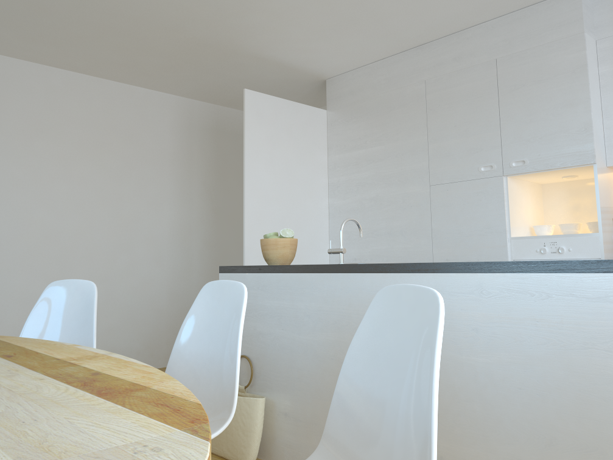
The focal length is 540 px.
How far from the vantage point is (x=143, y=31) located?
3.96 m

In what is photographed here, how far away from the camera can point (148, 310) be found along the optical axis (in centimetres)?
515

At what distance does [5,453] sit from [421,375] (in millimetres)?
714

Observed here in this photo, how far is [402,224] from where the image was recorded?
4.36 meters

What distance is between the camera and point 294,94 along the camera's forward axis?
547cm

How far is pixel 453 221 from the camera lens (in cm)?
402

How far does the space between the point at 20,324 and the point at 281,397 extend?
2.80 meters

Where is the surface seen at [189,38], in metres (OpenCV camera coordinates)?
(-0.91, -1.48, 4.08)

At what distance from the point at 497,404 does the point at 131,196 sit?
4.07 metres

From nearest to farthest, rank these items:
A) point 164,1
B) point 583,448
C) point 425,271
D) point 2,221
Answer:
point 583,448, point 425,271, point 164,1, point 2,221

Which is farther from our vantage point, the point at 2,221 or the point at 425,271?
the point at 2,221

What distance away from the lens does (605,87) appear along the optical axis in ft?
11.3

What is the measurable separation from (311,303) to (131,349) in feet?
10.1

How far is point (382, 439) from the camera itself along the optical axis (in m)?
1.15

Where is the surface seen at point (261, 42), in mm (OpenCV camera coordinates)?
(-357, -1481, 4184)

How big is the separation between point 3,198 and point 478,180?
3715 mm

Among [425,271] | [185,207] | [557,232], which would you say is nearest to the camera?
[425,271]

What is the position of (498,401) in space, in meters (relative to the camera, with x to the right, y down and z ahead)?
(0.64, 0.57, 1.84)

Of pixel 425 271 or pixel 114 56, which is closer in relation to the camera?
pixel 425 271

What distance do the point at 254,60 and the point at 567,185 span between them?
2.69m

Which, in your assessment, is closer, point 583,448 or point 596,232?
point 583,448

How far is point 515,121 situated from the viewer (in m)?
3.68

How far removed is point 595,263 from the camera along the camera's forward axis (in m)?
1.63
